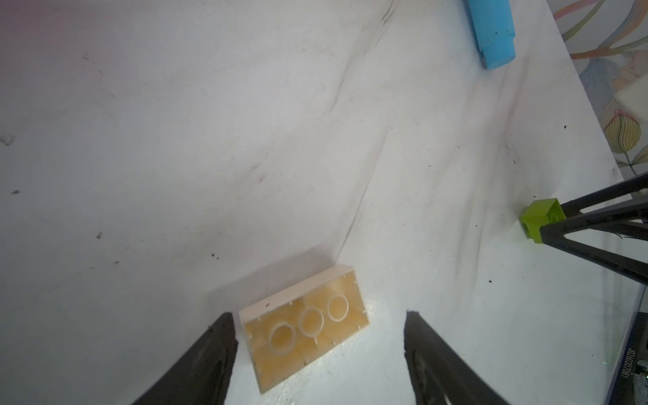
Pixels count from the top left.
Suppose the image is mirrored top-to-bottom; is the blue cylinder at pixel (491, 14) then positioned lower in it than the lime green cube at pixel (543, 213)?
Yes

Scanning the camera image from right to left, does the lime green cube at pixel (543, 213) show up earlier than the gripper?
Yes

